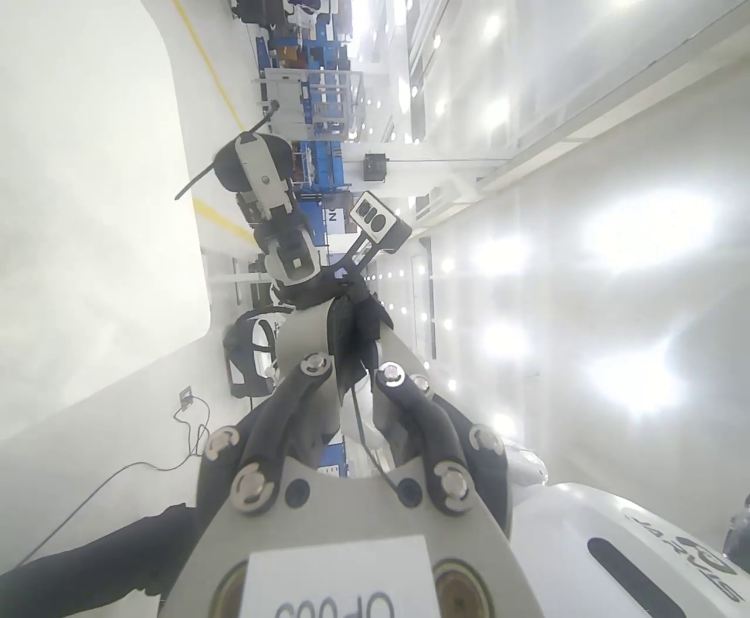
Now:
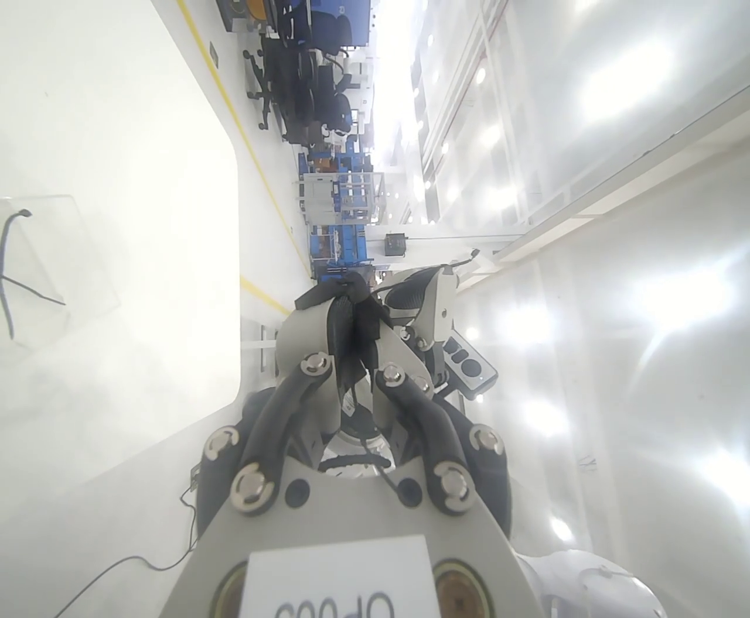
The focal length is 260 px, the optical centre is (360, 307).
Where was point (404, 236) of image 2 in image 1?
[385, 158]
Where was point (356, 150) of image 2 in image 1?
[329, 36]
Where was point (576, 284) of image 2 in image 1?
[553, 215]
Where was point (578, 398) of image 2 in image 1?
[534, 323]
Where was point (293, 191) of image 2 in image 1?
[254, 93]
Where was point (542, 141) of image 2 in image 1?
[547, 38]
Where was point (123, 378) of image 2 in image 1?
[79, 318]
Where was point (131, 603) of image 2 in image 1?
[146, 494]
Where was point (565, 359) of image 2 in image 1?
[529, 288]
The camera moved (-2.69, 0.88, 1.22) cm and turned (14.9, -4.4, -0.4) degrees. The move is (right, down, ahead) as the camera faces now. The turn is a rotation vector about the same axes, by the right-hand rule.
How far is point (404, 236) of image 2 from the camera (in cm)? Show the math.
In image 1: (385, 158)
Lens distortion: small
Corrected for the turn = (385, 158) rotated by (-14.9, 4.4, 0.4) degrees = (403, 237)
Disparity in x = 403 - 404 = -1 px, too small to triangulate
Depth: about 616.5 cm
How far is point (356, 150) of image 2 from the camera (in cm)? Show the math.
In image 1: (329, 36)
Lens distortion: small
Corrected for the turn = (329, 36) rotated by (-14.9, 4.4, 0.4) degrees = (354, 150)
Disparity in x = 354 - 356 = -2 px, too small to triangulate
Depth: about 618.5 cm
